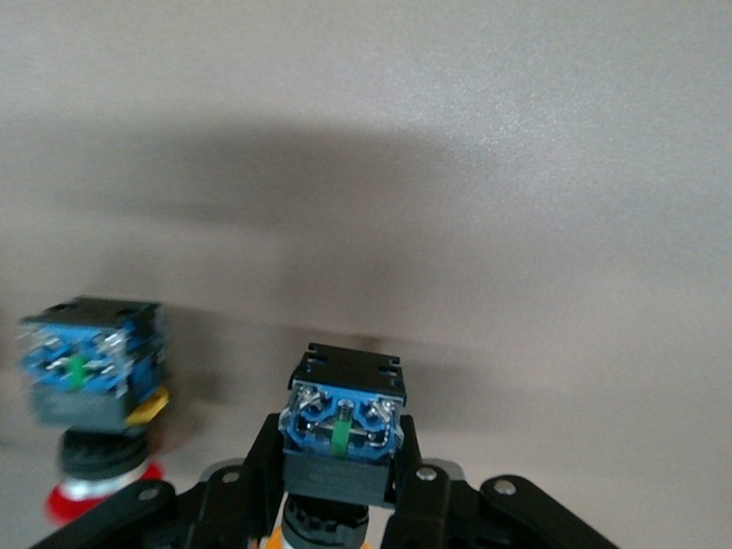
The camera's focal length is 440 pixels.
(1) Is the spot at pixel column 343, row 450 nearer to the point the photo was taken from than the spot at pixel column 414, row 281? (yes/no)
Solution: yes
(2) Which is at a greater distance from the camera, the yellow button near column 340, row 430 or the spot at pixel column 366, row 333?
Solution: spot at pixel column 366, row 333
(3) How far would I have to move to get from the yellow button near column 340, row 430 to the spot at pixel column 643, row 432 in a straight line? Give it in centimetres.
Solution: 13.2
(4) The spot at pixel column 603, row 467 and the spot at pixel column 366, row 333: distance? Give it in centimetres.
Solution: 11.8
